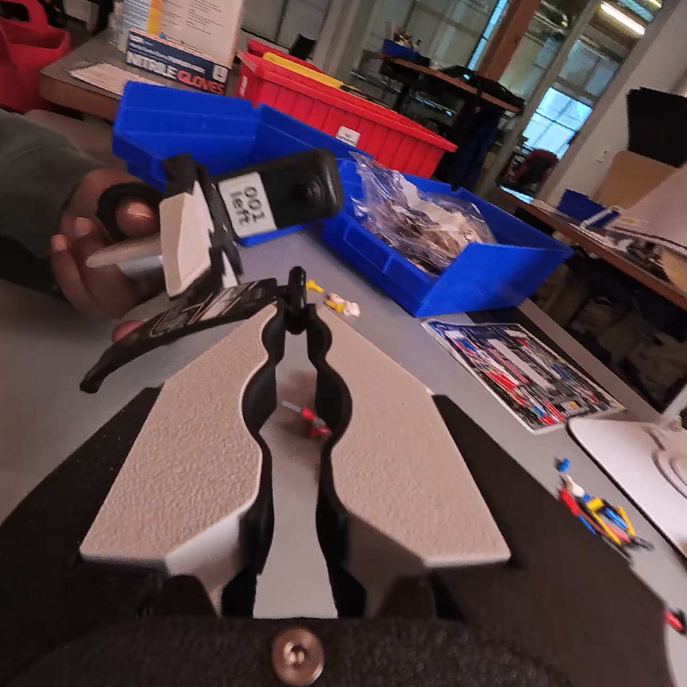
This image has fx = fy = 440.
Q1. Depth of the point at (45, 115) from the viewer (inches)?
A1. 22.5 in

Q2. What margin of depth does the point at (494, 40) have over the point at (129, 438) (inches)?
A2. 162.2 in

Q3. Distance from camera to the point at (169, 5) minus distance to the point at (361, 507): what is it (inches)?
A3. 36.3 in

